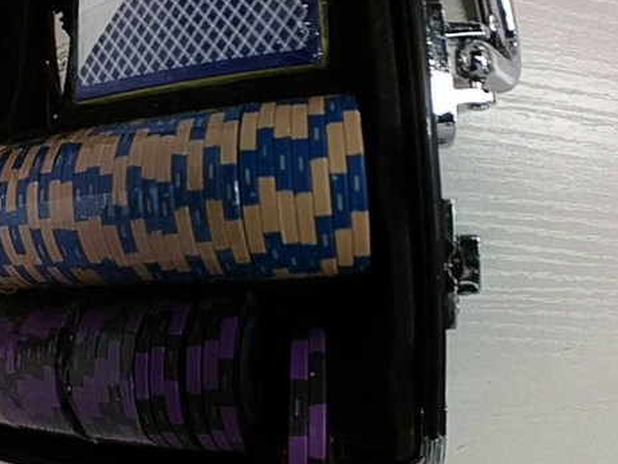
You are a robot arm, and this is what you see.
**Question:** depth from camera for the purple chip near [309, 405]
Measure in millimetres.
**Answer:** 87mm.

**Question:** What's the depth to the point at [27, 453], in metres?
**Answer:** 0.112m.

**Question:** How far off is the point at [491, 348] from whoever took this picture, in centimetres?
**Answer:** 13.1cm.

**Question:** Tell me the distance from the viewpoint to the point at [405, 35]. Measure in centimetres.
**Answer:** 8.4cm.

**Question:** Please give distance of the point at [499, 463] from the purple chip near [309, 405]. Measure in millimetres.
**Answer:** 94mm.

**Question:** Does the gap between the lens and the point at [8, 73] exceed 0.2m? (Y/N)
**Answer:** N.

